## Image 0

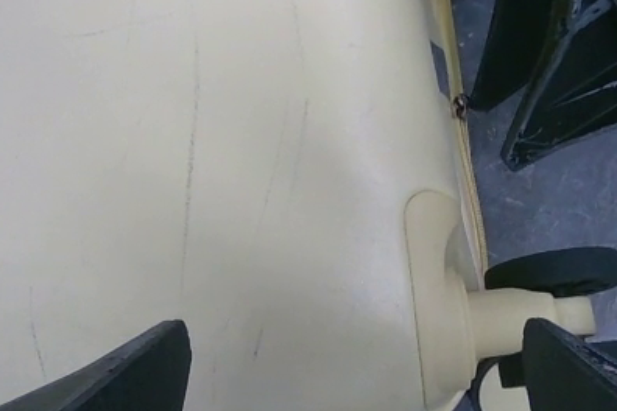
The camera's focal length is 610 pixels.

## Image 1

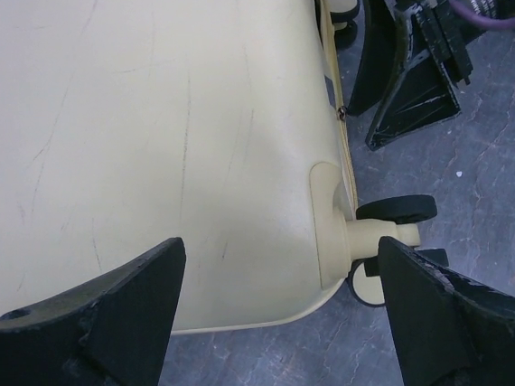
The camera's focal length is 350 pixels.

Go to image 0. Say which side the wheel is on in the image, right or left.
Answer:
right
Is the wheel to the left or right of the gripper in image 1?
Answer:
right
